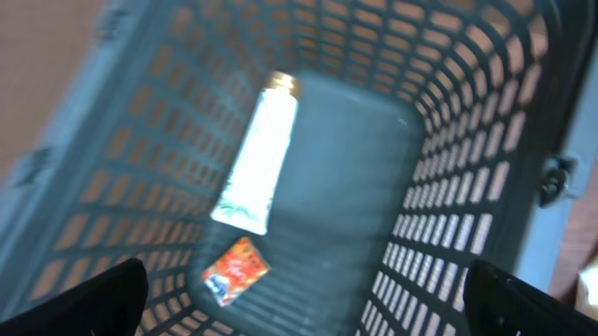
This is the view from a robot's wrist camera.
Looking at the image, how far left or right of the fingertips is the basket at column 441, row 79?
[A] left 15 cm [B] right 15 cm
[B] right 15 cm
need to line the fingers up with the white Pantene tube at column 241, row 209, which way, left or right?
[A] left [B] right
[A] left
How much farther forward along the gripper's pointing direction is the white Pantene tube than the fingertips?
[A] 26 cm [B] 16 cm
[A] 26 cm
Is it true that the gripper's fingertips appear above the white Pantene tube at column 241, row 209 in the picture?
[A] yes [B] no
[B] no
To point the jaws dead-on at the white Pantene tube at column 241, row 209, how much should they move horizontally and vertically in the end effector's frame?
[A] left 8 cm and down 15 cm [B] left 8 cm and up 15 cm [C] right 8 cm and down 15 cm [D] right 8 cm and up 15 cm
[A] left 8 cm and down 15 cm
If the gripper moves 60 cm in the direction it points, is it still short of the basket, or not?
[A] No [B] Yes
[A] No
